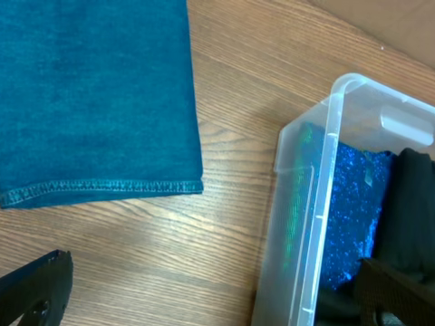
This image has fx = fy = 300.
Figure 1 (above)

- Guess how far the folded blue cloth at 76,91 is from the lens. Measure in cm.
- The camera is 28.6 centimeters from the folded blue cloth at 76,91.
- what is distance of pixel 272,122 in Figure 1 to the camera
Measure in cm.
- Roughly 42.0 centimeters.
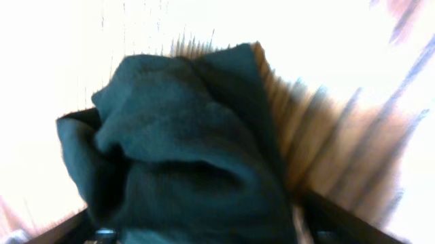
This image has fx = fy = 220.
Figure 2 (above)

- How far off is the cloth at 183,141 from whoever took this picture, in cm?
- I'd say 7.3 centimeters.
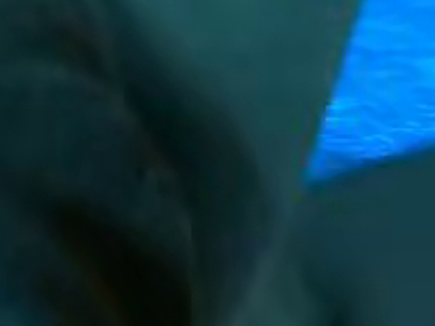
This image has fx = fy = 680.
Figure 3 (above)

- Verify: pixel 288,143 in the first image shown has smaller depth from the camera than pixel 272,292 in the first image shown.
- Nope.
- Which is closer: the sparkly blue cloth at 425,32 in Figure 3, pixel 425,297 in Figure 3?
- It's pixel 425,297 in Figure 3.
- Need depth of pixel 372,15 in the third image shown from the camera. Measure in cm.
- Depth: 35.0 centimeters.
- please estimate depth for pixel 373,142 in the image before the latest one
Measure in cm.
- It's about 7.9 centimeters away.
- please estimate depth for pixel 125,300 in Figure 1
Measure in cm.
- It's 32.6 centimeters away.
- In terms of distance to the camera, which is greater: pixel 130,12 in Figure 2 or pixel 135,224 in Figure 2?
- Pixel 130,12 in Figure 2 is the farther one.
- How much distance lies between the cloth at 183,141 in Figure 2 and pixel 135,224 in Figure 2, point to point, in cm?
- About 3.0 centimeters.
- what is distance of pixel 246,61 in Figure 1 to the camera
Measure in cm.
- Maybe 42.1 centimeters.
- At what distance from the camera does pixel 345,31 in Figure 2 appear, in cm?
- I'd estimate 7.2 centimeters.
